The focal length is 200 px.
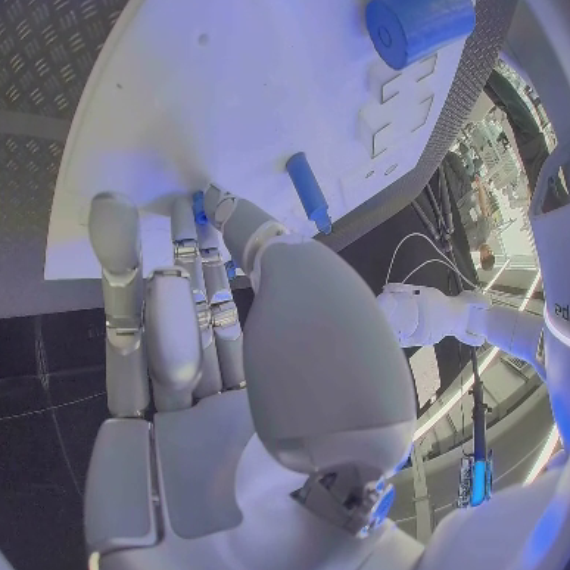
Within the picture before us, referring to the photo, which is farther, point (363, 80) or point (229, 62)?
point (363, 80)

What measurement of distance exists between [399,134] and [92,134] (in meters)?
0.225

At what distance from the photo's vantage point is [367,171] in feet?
0.758

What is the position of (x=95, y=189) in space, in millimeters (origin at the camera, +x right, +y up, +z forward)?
(-102, 41, 70)

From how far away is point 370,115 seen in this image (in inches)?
5.06

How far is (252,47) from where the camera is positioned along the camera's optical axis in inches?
2.34

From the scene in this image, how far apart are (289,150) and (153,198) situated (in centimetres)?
10.0

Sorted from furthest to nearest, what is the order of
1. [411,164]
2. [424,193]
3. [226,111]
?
[424,193], [411,164], [226,111]

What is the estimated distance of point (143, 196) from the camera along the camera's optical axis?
0.317 ft

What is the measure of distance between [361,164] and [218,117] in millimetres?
181

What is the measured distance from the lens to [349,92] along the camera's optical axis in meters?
0.110

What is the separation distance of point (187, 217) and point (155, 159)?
0.121ft

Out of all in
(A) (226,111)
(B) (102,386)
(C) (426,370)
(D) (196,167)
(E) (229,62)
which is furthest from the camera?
(C) (426,370)

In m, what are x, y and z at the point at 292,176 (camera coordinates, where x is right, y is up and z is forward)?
(0.006, 0.062, 0.135)

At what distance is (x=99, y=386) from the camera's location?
1.426ft

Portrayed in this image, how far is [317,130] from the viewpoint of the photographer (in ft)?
0.428

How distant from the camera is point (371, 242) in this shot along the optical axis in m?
0.776

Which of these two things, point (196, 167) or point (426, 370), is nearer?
point (196, 167)

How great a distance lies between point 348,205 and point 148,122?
0.316 meters

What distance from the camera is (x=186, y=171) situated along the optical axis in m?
0.101

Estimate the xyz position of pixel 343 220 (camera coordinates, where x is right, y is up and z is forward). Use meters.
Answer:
(0.132, 0.113, 0.423)

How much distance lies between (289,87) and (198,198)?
7.8 centimetres

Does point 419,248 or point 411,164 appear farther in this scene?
point 419,248
